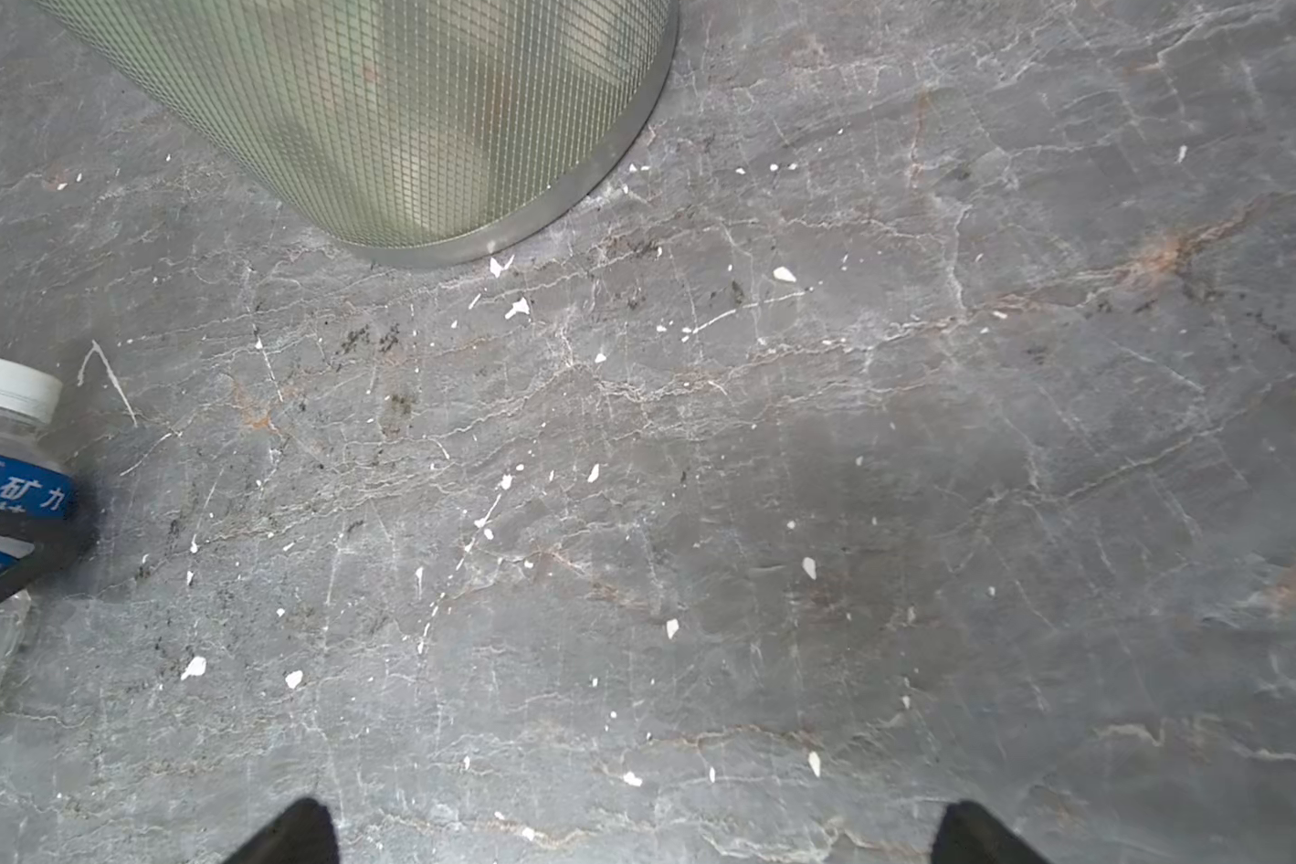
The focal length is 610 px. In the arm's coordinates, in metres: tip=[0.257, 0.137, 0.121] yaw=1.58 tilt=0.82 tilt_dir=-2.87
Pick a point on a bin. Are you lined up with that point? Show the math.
Bin: pixel (386, 71)
Where the gripper would land, going straight down: (726, 755)
Gap right in the image ≈ -0.080 m
Gap up in the image ≈ 0.187 m
Image right, in the arm's axes = (cos(yaw), sin(yaw)) = (cos(1.58), sin(1.58)) = (-0.009, 1.000)
Image up, in the arm's axes = (-sin(yaw), cos(yaw)) = (-1.000, -0.009)
Move = gap right × image right + gap up × image up = -0.080 × (-0.009, 1.000) + 0.187 × (-1.000, -0.009) = (-0.186, -0.082) m
Goal = tip + move = (0.257, 0.137) + (-0.186, -0.082) = (0.071, 0.055) m
Length of the move = √((-0.186)² + (-0.082)²) = 0.203 m
Lined up (within 0.02 m)? 0.203 ≥ 0.02, so no
